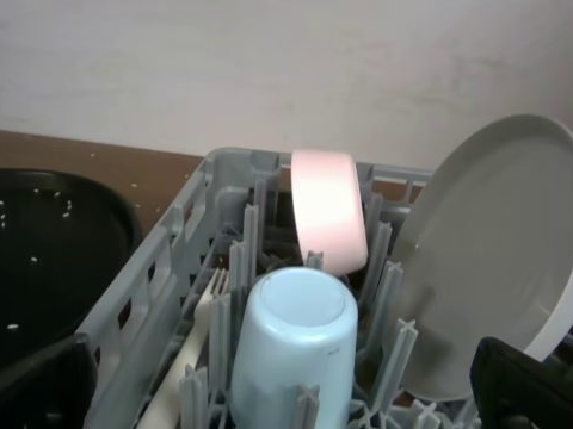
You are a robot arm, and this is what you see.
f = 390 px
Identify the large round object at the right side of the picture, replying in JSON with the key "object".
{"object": "plate"}
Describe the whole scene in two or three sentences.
A grey plastic dish rack stands on a brown surface in front of a pale wall. It holds a light blue cup, a pale pink item, a white fork and a large plate leaning at the right. A black round dish or pan with water drops on it sits to the left, and dark gripper fingers show at the lower edges.
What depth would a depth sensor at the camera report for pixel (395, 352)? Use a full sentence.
The estimated depth of pixel (395, 352) from the camera is 22.3 centimeters.
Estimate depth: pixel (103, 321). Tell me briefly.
Judging by eye, pixel (103, 321) is 19.0 centimeters from the camera.
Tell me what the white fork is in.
The white fork is in the grey dish rack.
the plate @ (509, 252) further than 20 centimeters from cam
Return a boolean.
True
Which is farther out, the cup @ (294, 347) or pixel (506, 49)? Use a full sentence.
Out of the cup @ (294, 347) and pixel (506, 49), the one further from the camera is pixel (506, 49).
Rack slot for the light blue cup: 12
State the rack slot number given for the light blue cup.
The rack slot given for the light blue cup is 12.
